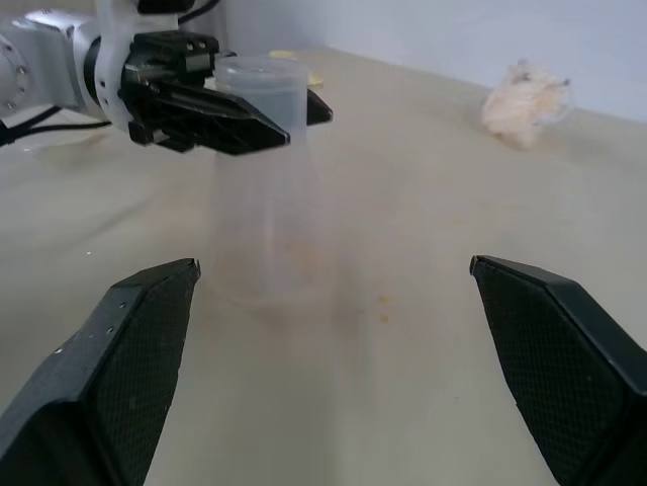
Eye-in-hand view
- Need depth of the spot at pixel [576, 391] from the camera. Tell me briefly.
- Looking through the camera, the spot at pixel [576, 391] is about 6.4 centimetres away.
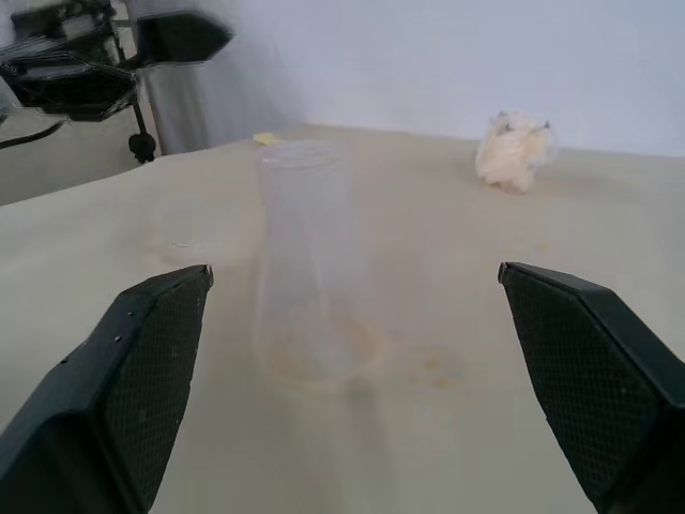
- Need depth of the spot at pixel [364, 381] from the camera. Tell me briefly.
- Looking through the camera, the spot at pixel [364, 381] is about 24.8 centimetres away.
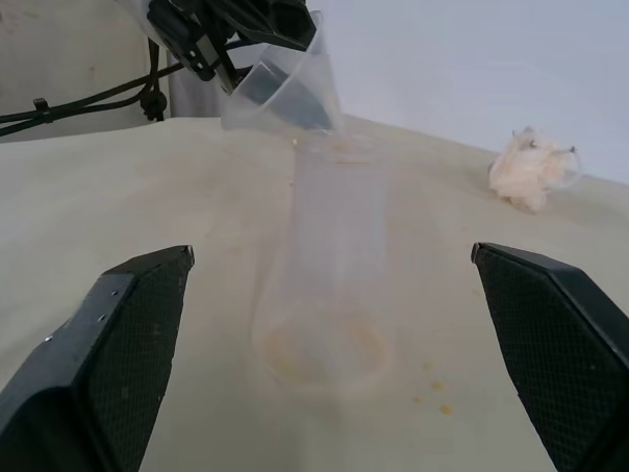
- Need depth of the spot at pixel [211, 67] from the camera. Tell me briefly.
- Looking through the camera, the spot at pixel [211, 67] is about 23.3 centimetres away.
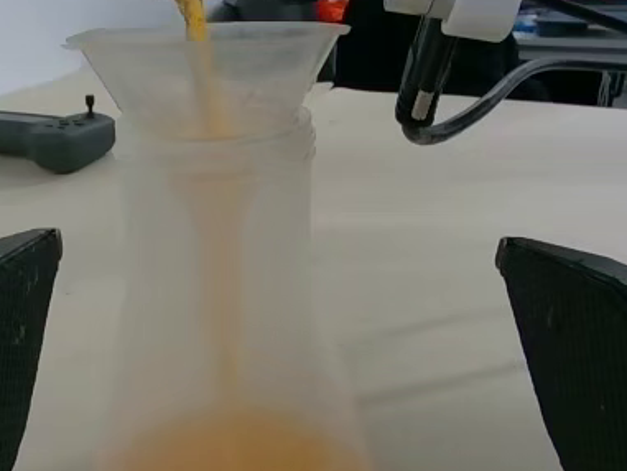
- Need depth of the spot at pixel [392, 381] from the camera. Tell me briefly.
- Looking through the camera, the spot at pixel [392, 381] is about 27.0 centimetres away.
